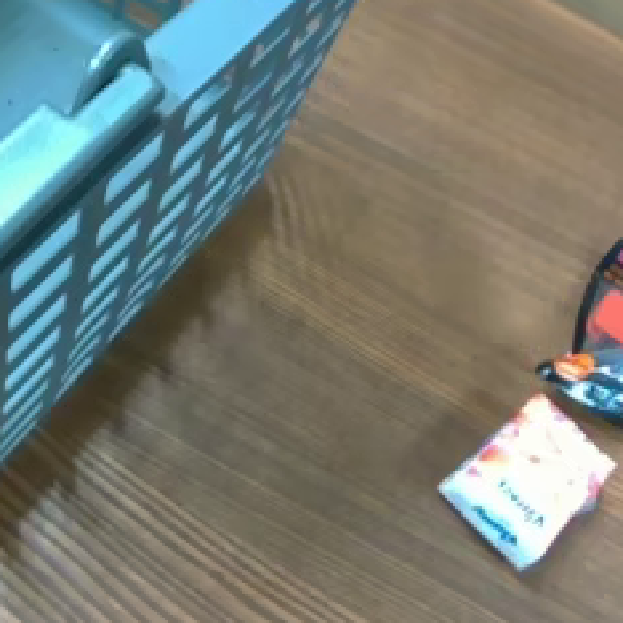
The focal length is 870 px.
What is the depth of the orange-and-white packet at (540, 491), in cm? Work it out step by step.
Real size ≈ 5.1 cm
Endpoints: (490, 438), (568, 521)
Size in pixels = √((568 − 490)² + (521 − 438)²) = 114 px
Depth = focal length × real size ÷ size in pixels = 870 × 5.1 ÷ 114 = 38.9 cm
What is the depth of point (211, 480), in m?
0.409
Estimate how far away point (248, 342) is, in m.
0.455
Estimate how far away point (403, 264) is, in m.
0.506
